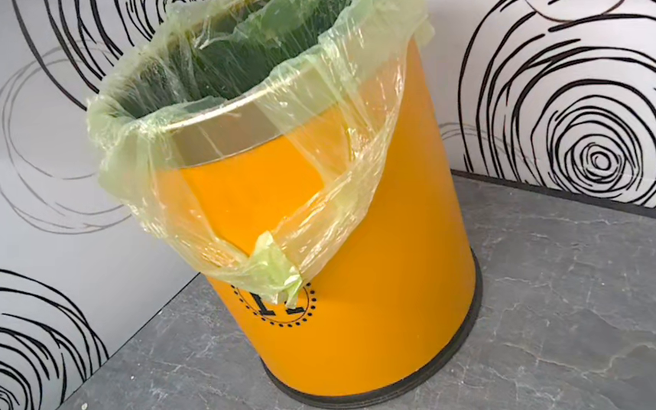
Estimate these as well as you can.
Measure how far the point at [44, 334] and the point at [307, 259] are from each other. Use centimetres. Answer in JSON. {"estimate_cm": 45.9}
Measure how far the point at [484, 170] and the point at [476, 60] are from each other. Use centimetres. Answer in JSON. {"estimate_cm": 12.7}
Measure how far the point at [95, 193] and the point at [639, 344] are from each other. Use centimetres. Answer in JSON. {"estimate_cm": 59.0}
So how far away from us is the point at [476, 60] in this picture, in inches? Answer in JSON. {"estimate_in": 22.0}
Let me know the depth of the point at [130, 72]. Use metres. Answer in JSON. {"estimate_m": 0.403}
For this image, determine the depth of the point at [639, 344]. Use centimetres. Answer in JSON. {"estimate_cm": 36.9}
